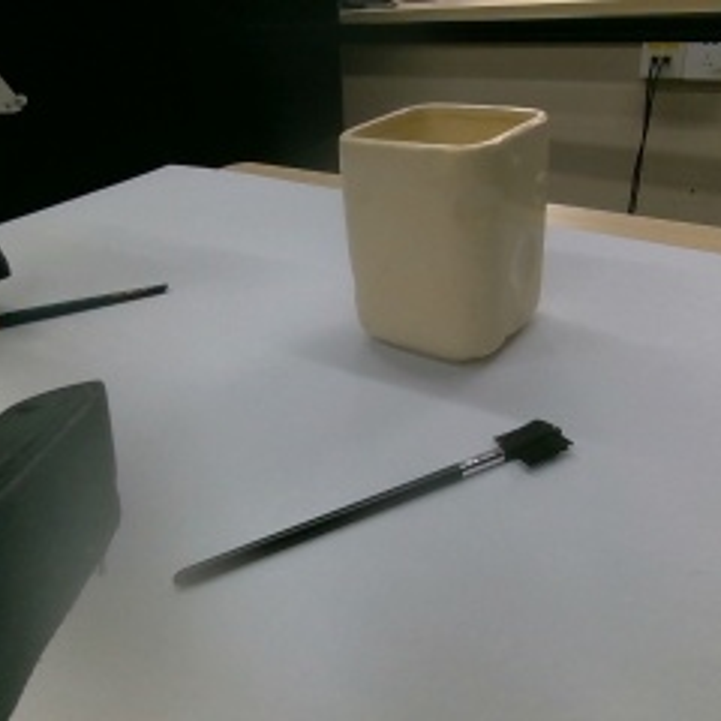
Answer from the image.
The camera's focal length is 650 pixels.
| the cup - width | 0.096 metres |
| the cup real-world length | 0.138 metres |
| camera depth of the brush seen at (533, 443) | 0.272 metres |
